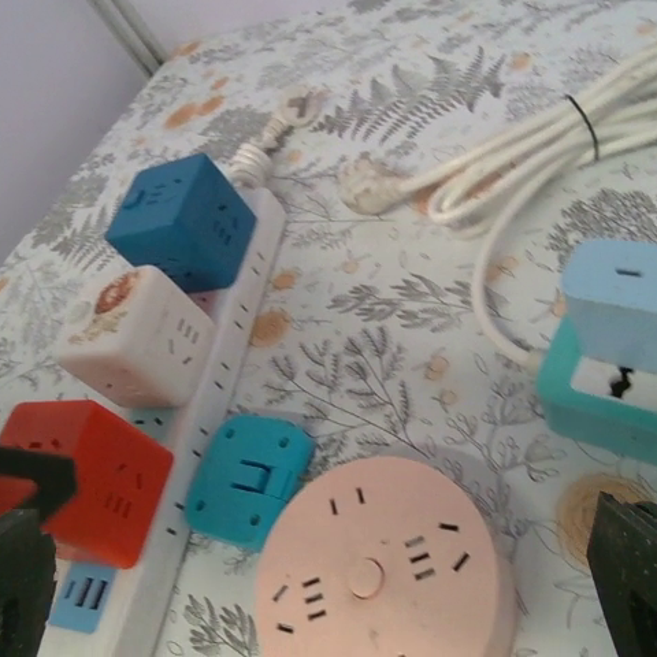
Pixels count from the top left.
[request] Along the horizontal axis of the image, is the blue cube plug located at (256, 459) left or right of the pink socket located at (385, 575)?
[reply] left
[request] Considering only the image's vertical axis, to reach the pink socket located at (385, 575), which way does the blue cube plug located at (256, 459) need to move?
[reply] down
